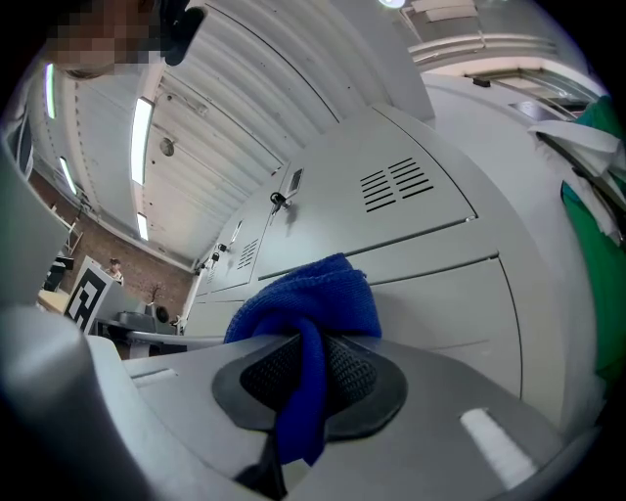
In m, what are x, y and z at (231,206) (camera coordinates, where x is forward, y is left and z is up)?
(2.042, 1.253, 0.704)

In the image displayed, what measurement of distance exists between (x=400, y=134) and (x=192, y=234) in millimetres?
3768

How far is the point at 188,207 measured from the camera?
2.034m

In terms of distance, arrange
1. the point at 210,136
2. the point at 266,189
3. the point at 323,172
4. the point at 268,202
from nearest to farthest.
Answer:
the point at 323,172 < the point at 268,202 < the point at 266,189 < the point at 210,136

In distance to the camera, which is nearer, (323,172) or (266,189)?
(323,172)

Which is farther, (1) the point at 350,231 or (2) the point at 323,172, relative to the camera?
(2) the point at 323,172

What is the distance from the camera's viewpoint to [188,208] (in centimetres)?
205.3

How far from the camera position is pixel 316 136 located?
1186mm

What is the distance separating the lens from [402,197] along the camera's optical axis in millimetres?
119

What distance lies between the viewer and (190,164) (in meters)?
1.384

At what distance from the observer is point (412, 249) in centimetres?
9.6

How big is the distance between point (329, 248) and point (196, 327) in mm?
514

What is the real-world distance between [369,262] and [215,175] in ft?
7.164

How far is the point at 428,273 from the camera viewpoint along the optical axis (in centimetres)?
8.2

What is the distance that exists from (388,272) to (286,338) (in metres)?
0.085

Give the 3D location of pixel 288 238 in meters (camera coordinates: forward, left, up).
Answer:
(0.215, 0.037, 0.021)

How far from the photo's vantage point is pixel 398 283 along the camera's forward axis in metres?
0.093

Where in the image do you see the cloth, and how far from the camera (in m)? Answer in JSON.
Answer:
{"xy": [308, 314], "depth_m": 0.097}
